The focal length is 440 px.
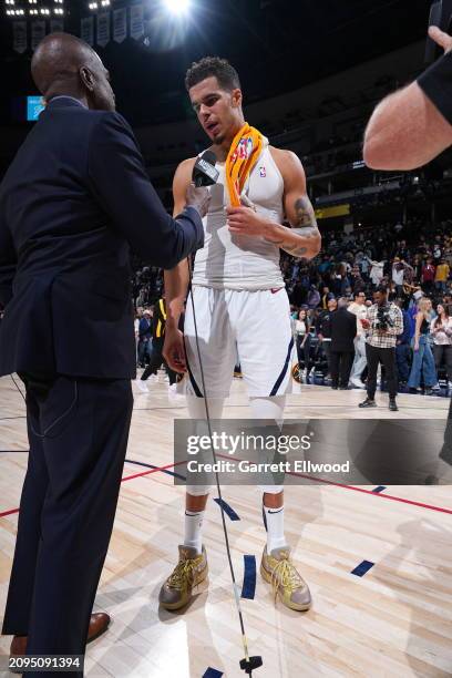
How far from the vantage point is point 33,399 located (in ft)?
4.06

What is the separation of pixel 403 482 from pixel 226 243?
2.30 m

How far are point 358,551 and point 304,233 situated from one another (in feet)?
5.12

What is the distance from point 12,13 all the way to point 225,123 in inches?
888

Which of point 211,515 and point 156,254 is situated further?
point 211,515

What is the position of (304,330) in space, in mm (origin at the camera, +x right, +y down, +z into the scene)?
(1810, -193, 10156)

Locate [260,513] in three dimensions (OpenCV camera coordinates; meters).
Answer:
(0.21, 1.04, 2.62)

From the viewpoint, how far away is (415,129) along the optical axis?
794 mm

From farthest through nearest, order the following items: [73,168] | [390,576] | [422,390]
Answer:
[422,390] → [390,576] → [73,168]

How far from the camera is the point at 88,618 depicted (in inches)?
45.7

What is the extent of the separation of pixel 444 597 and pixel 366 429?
3.15 meters

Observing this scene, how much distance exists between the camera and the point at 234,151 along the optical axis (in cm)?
185

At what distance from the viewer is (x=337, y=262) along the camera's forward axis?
649 inches

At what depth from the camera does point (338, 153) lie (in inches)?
915

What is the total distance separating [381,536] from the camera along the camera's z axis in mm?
2318

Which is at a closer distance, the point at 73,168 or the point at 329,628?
the point at 73,168

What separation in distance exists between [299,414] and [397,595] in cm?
383

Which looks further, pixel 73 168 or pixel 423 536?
pixel 423 536

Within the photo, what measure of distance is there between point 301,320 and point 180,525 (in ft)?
27.0

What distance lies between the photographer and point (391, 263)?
14992 millimetres

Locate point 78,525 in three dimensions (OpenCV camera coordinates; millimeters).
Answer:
(-374, 472, 1108)

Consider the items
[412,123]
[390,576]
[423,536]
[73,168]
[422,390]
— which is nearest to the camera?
[412,123]

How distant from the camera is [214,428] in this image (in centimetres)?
197
